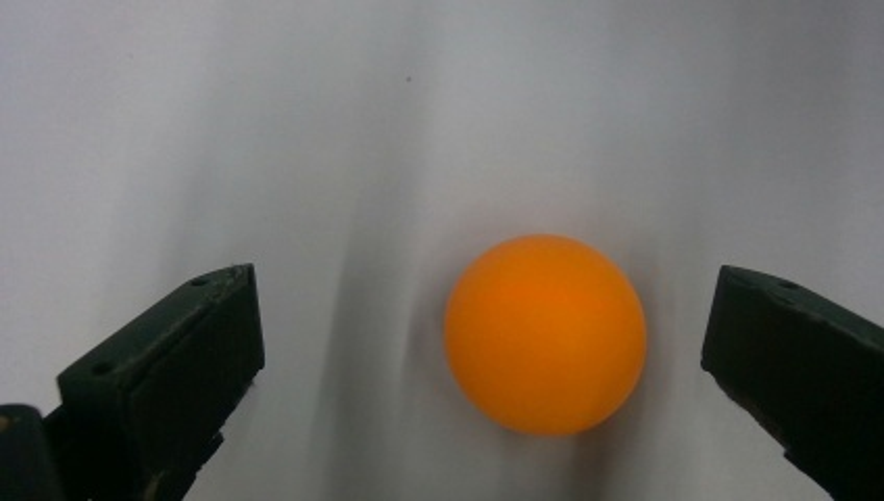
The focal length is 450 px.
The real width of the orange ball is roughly 3.8cm.
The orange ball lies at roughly 7.7cm from the camera.
